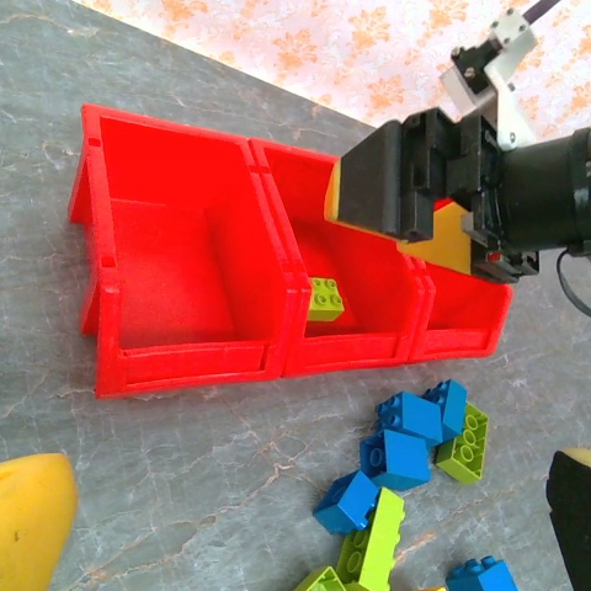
**Question:** How far away is the blue brick located at (408,413) from the hand's fingertips (centimeters)?
**Answer:** 29.2

**Question:** Can you tell me how I should move the hand, sideways, vertically and forward or back, to get to the long lime green brick located at (366,560) (centimeters)? Positive means left and up and forward.
**Answer:** -3.6, -19.8, +12.3

**Question:** Side offset from my fingertips to the green lego located at (325,308) (centimeters)? Positive means left.
**Answer:** -1.4

**Question:** What's the left-right and up-down distance between where the gripper is pointing and the blue lego located at (347,504) (centimeters)? Positive means left and up.
**Answer:** -2.6, -17.9

